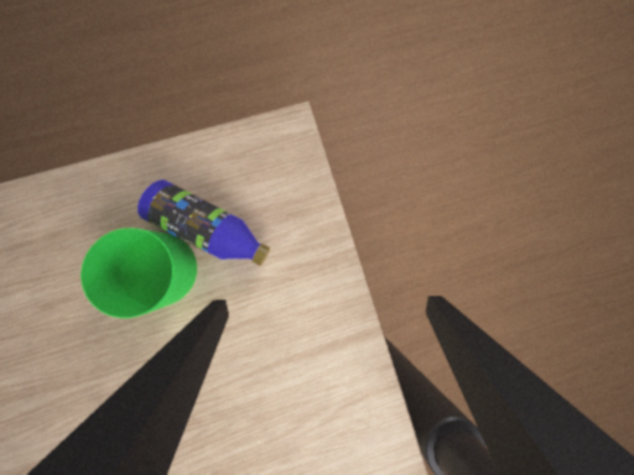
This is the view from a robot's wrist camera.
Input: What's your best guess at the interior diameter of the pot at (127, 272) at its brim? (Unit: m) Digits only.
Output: 0.105
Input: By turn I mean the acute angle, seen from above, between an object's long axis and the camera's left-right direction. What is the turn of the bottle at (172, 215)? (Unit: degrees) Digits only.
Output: 27
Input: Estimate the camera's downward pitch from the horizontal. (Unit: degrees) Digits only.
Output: 85
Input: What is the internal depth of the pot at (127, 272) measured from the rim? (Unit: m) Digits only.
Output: 0.063
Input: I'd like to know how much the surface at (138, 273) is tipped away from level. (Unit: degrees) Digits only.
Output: 0
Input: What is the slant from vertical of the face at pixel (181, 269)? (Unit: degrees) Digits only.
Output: 0
